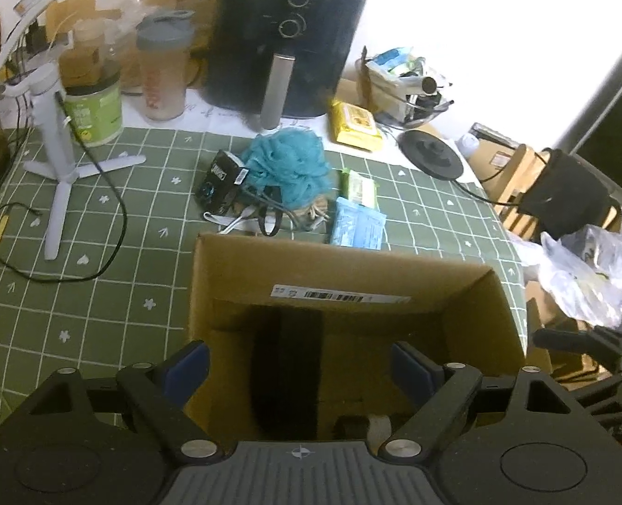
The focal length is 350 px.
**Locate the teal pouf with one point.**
<289, 167>

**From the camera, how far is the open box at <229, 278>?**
0.269 m

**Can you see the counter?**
yes

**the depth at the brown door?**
not in view

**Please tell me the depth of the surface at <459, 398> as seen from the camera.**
0.077 m

